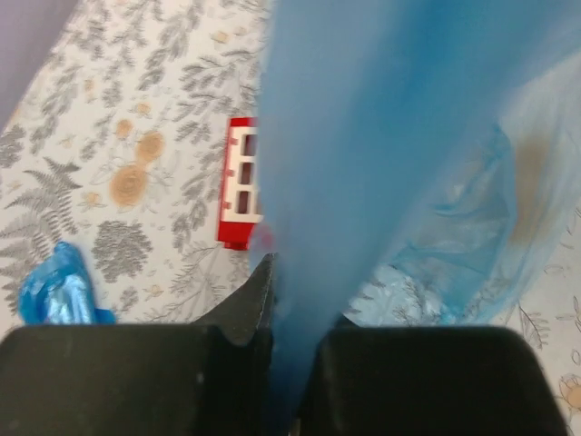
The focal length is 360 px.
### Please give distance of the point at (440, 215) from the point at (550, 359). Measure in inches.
4.4 inches

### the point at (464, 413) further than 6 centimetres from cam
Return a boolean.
false

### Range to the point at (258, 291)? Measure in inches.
4.0 inches

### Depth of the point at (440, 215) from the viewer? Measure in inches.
10.0 inches

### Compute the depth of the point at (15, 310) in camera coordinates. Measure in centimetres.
34.2 centimetres

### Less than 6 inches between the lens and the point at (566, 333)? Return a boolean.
false

